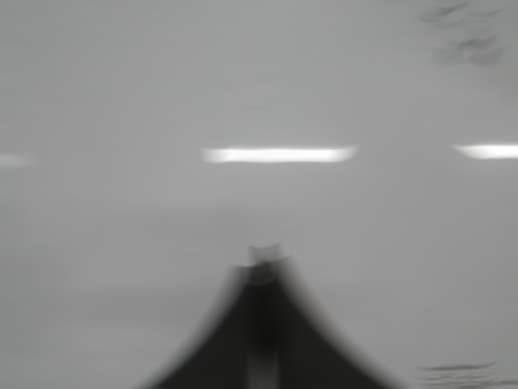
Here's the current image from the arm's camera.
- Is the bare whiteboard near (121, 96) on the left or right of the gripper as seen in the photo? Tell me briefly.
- left
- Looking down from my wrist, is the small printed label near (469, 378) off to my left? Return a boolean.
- False
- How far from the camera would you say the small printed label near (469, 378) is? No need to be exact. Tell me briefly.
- Close to 35 centimetres.
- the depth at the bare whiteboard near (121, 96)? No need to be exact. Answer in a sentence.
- That's 32 centimetres.
